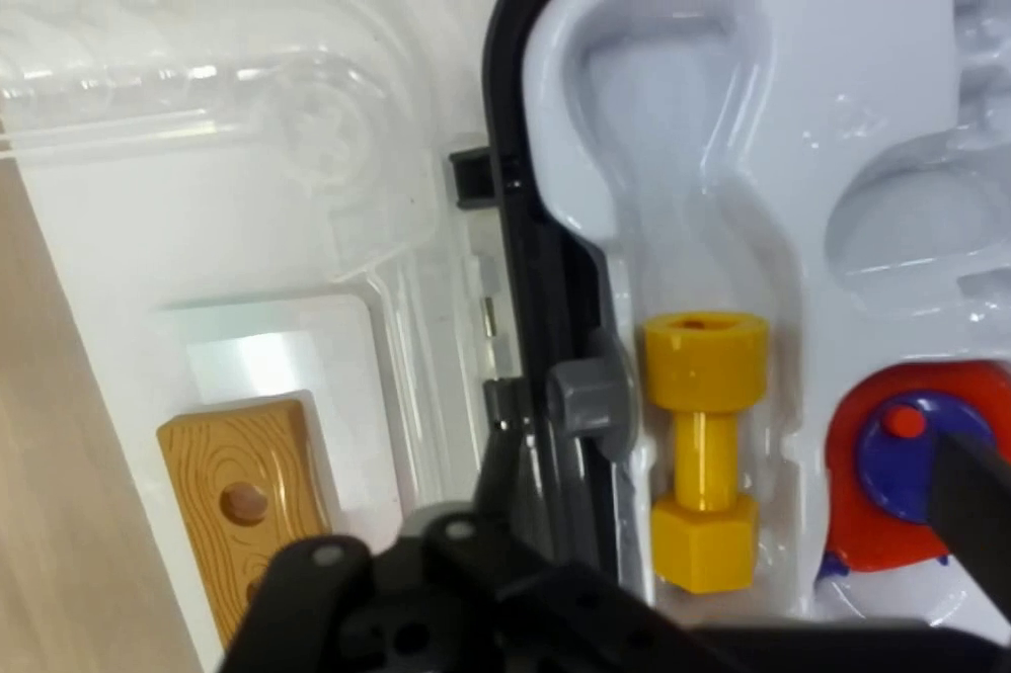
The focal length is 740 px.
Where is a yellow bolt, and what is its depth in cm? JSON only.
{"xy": [706, 345], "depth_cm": 17.0}
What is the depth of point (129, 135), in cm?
20.0
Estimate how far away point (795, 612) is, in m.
0.193
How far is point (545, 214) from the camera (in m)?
0.173
